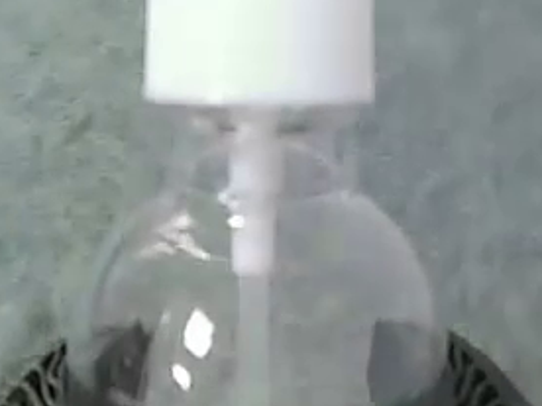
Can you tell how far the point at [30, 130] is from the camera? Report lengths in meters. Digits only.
0.356
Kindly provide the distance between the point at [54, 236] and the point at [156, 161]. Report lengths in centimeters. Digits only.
4.9
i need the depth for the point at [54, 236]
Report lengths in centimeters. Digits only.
33.1
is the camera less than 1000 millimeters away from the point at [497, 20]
yes
